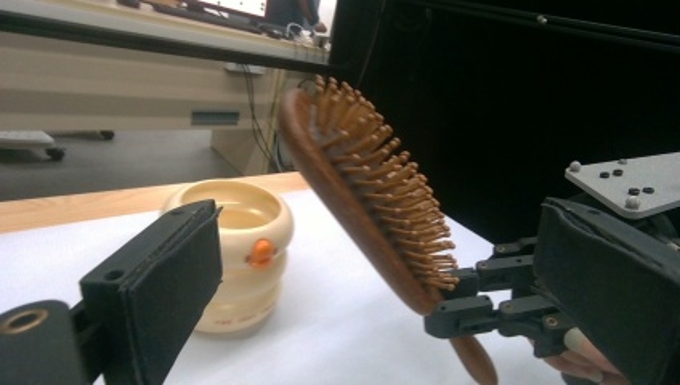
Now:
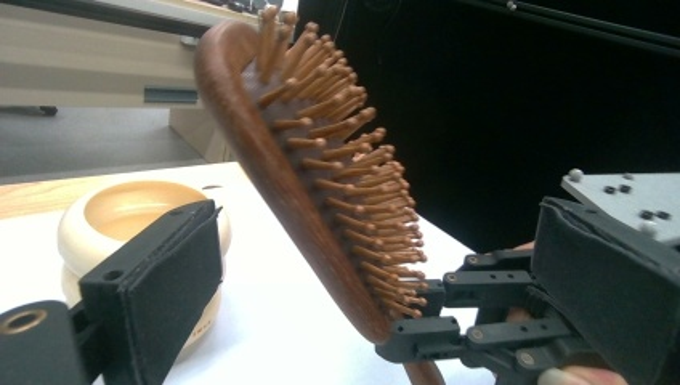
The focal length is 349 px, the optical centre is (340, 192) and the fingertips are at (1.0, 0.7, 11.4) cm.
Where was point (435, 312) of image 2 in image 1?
[471, 293]
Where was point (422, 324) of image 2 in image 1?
[461, 303]
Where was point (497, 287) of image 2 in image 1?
[524, 269]
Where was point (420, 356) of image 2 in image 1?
[462, 329]
